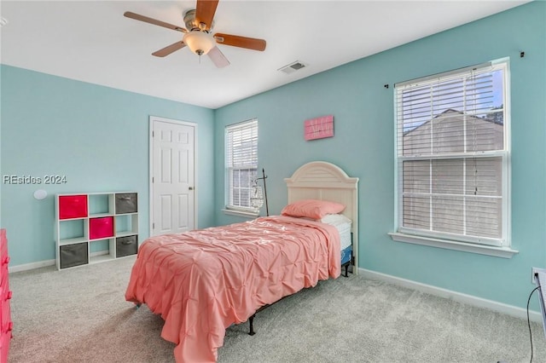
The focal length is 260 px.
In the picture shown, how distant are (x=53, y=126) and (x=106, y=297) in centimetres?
254

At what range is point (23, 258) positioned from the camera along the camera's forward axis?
3.37m

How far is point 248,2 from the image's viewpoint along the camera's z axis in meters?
2.07

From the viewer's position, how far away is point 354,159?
316 cm

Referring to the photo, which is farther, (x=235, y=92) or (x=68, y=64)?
(x=235, y=92)

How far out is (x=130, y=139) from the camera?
166 inches

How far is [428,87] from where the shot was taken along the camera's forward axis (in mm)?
2631

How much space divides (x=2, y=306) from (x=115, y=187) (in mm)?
2948

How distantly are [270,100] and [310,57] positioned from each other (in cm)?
128

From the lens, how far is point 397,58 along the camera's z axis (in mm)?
2803

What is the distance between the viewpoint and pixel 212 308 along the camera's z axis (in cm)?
159

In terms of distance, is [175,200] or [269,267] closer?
[269,267]

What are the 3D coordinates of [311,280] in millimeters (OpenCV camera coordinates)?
(354, 906, 2352)

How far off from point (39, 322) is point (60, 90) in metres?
3.00

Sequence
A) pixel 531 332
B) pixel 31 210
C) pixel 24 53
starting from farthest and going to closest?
pixel 31 210 > pixel 24 53 > pixel 531 332

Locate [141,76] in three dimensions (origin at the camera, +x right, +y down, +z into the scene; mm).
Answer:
(-1819, -1454, 3561)

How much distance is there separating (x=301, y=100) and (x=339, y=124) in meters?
0.77

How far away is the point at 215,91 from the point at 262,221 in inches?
93.0

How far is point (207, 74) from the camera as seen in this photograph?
351 cm

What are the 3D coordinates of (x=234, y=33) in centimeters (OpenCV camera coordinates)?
(-38, -144, 250)

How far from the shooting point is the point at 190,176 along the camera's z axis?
16.3 feet

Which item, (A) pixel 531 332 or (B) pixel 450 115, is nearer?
(A) pixel 531 332

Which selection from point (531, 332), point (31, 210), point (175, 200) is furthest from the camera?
point (175, 200)
